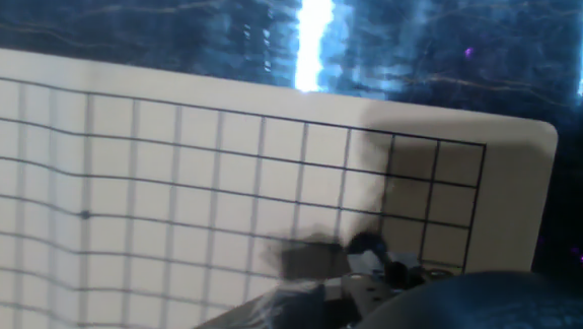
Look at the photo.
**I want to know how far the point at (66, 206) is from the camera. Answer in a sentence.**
The point at (66, 206) appears at a camera distance of 272mm.

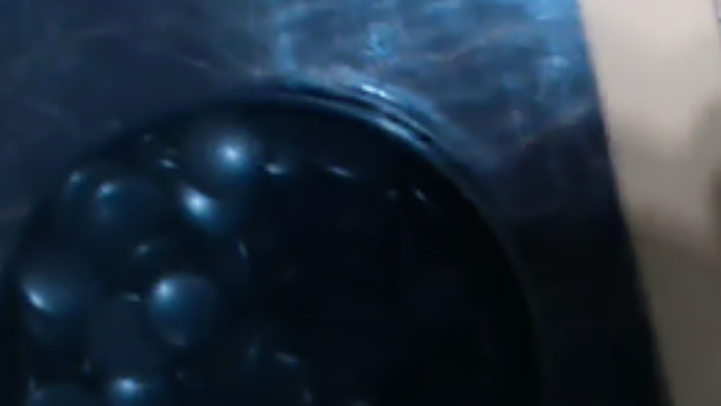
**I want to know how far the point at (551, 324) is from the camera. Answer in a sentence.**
The point at (551, 324) appears at a camera distance of 332mm.

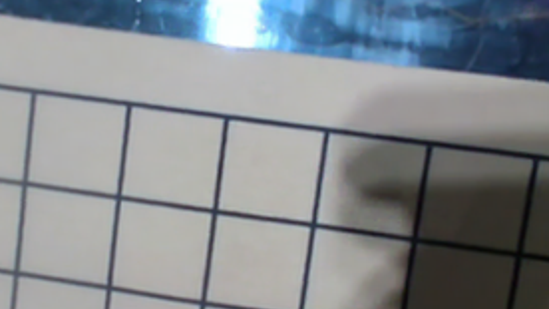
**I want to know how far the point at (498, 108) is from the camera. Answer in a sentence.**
The point at (498, 108) appears at a camera distance of 211mm.

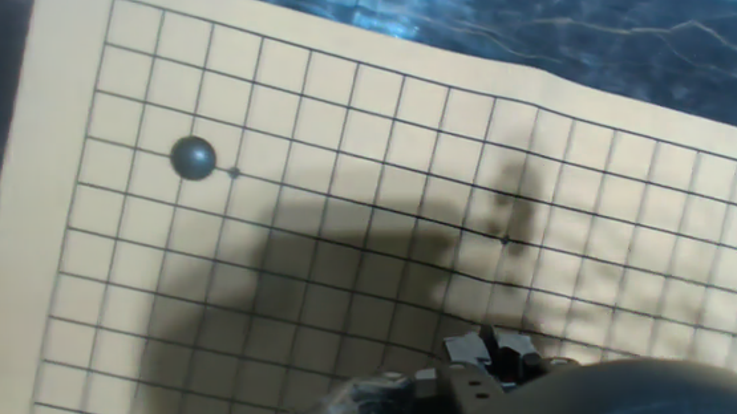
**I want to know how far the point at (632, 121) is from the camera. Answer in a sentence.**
The point at (632, 121) appears at a camera distance of 311mm.

